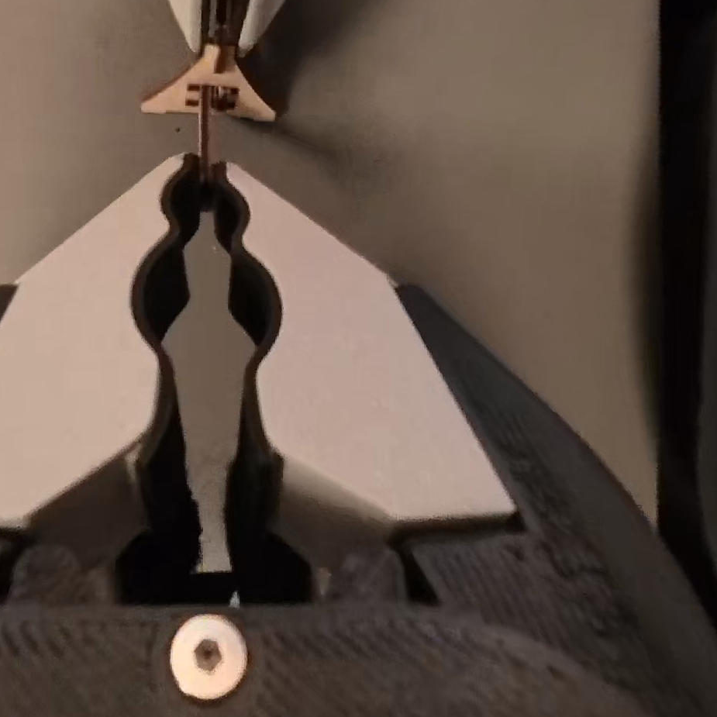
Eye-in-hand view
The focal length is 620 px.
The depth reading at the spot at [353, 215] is 193mm.
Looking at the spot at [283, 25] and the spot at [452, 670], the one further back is the spot at [283, 25].
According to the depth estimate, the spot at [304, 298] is 94mm from the camera.
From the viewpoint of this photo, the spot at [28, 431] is 69mm away.
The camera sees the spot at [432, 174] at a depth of 200mm.
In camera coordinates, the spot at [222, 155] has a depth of 177mm.
